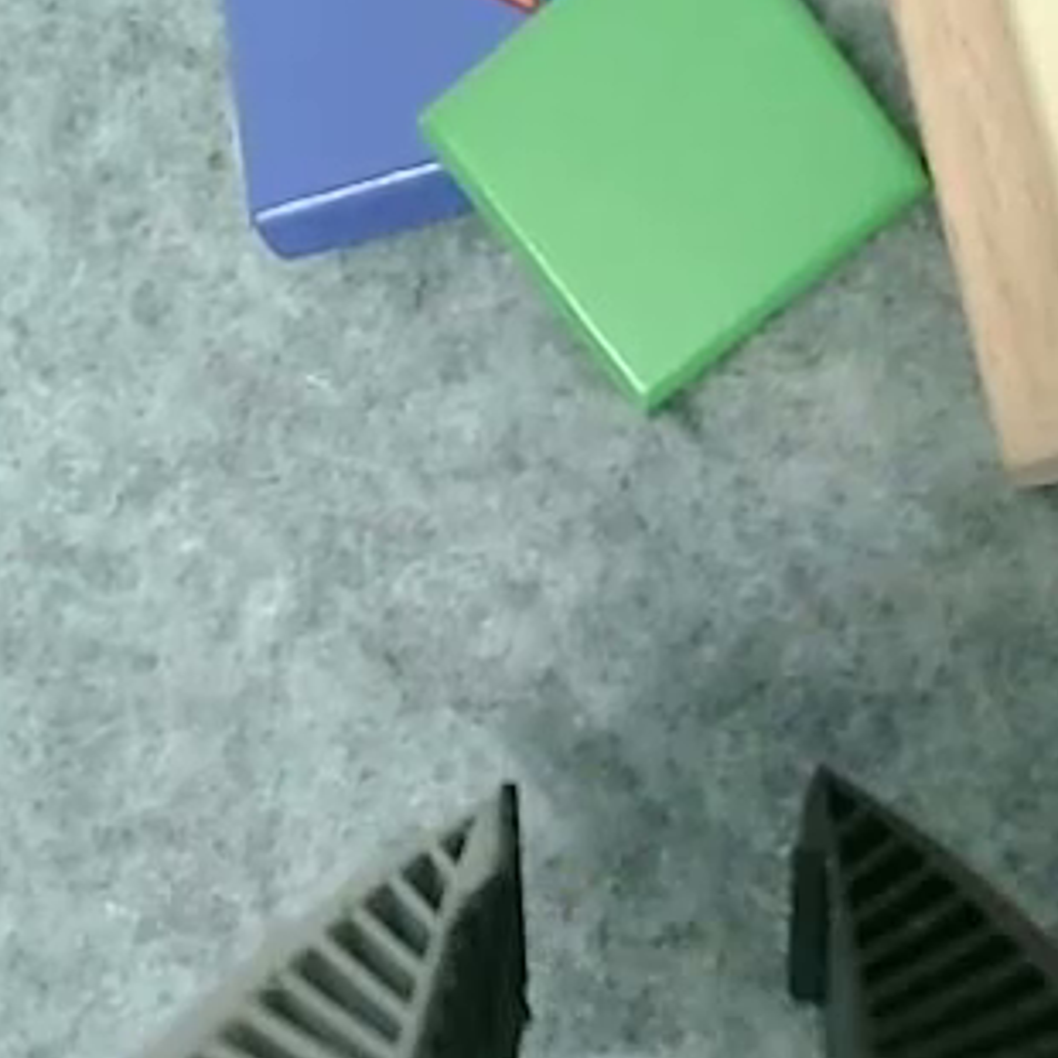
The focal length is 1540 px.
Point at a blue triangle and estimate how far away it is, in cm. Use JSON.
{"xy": [353, 32], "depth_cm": 16.0}
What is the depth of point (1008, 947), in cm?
10.5
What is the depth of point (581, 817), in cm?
14.8
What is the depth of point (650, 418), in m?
0.15
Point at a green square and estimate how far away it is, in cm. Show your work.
Location: (670, 138)
Endpoints: (559, 1), (798, 296)
Size in the image = √((798 − 559)² + (296 − 1)²) = 380 px
Actual size ≈ 3.5 cm
Distance from the camera = focal length × actual size / size in the image = 1540 × 3.5 / 380 = 14.2 cm
